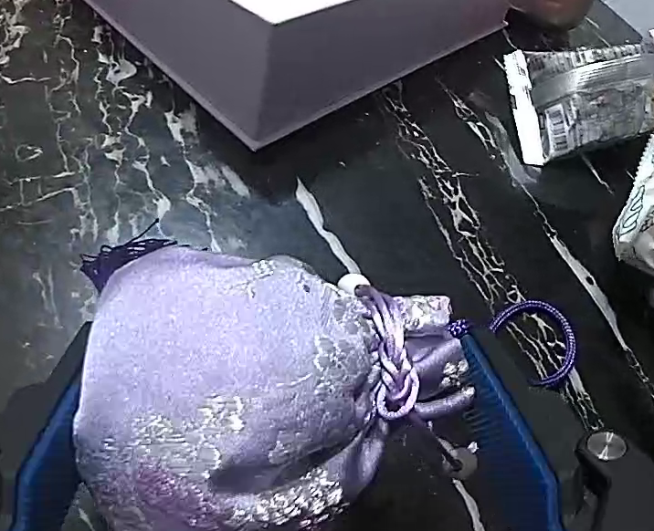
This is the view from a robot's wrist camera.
Operator: Would point x=492, y=515 be farther from the viewpoint than point x=548, y=477?
A. Yes
B. No
Robot: A. Yes
Operator: Would point x=437, y=363 be farther from the viewpoint than point x=406, y=521?
A. No
B. Yes
Robot: A. No
Operator: Would point x=425, y=40 be farther from the viewpoint than point x=172, y=57?
A. No
B. Yes
Robot: B. Yes
Operator: what depth is point x=617, y=50 at
A. 241 millimeters
B. 382 millimeters
Robot: A. 241 millimeters
